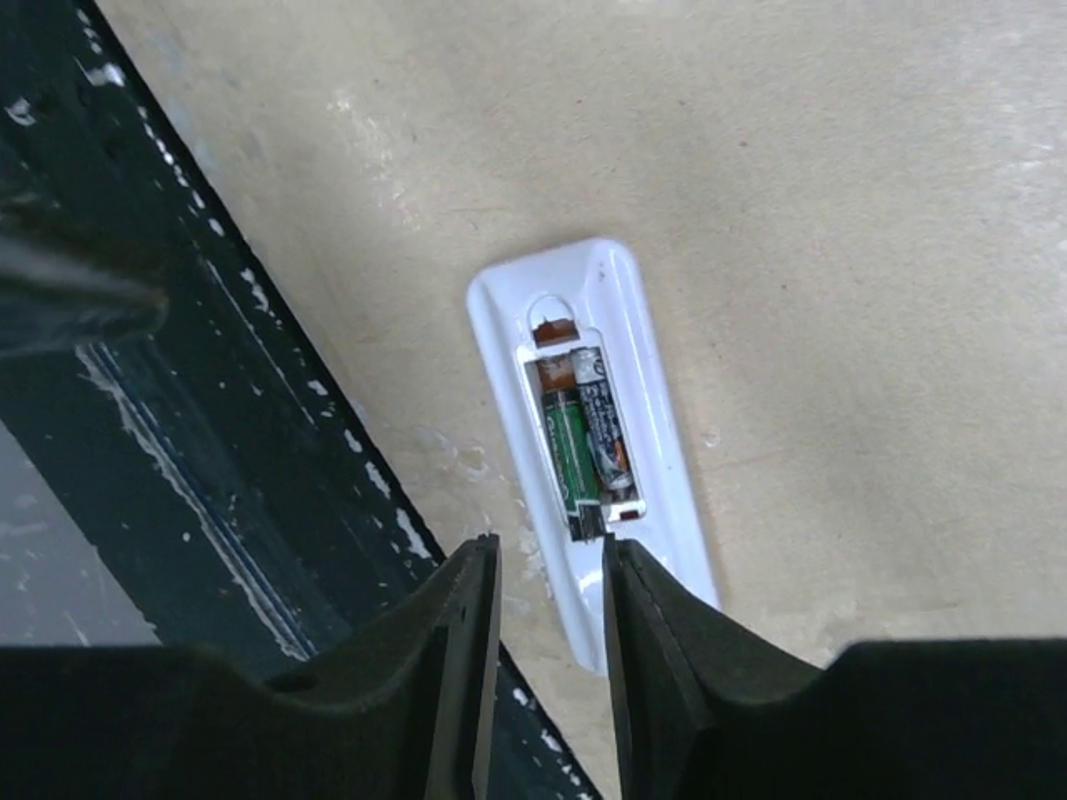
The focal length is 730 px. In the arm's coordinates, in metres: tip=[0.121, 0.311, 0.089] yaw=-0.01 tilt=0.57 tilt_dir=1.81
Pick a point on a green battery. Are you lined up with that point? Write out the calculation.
Green battery: pixel (566, 424)
Going straight down, the gripper lands at: (586, 452)
Offset right in the picture ~ -0.006 m
Offset up in the picture ~ 0.008 m
Picture right, in the arm's axes = (cos(yaw), sin(yaw)) = (cos(-0.01), sin(-0.01)) = (1.000, -0.010)
Picture up, in the arm's axes = (-sin(yaw), cos(yaw)) = (0.010, 1.000)
Move = offset right * picture right + offset up * picture up = -0.006 * (1.000, -0.010) + 0.008 * (0.010, 1.000) = (-0.006, 0.008) m
Goal = tip + move = (0.121, 0.311) + (-0.006, 0.008) = (0.115, 0.319) m
Length of the move = sqrt((-0.006)**2 + 0.008**2) = 0.010 m
Lined up (within 0.02 m)? 0.010 < 0.02, so yes
